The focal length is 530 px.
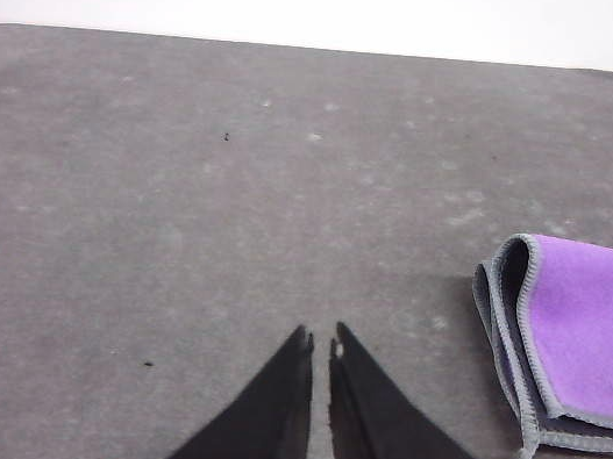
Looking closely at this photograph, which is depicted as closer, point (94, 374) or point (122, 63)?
point (94, 374)

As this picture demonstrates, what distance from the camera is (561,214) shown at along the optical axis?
399mm

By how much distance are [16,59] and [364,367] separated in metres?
0.610

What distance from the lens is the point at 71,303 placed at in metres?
0.286

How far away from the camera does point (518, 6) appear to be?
66.7cm

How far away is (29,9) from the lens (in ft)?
2.213

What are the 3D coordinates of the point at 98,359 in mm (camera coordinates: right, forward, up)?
(-99, 258, -62)

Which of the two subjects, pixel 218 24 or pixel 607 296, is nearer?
pixel 607 296

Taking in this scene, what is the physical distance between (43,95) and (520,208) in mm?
437

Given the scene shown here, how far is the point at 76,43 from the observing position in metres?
0.638

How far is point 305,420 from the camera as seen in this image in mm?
103

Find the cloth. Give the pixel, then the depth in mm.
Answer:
(601,343), 268 mm

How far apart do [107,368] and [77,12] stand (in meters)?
0.579

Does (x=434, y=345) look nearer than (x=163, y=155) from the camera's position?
Yes

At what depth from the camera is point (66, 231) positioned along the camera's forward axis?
13.24 inches

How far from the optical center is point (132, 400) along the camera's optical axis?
24.1 cm

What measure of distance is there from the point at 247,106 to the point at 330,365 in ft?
1.462

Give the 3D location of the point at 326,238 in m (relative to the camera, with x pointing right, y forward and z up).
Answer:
(0.013, 0.352, -0.006)
